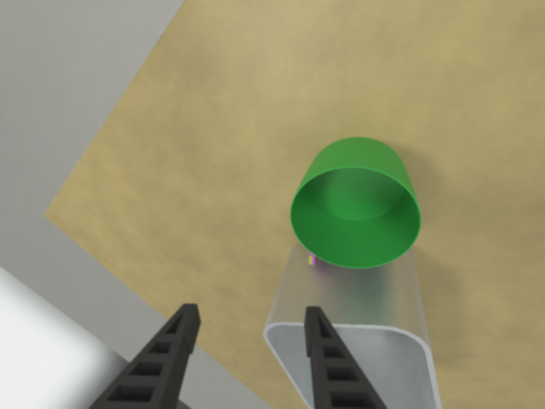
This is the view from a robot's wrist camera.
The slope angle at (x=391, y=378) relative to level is 90 degrees.
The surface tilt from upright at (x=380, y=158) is 2 degrees.
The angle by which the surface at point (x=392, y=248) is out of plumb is 1 degree.
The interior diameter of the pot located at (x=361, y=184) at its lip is 10.5 cm.
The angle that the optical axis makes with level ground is 52 degrees.
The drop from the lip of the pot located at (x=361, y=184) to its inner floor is 7.1 cm.
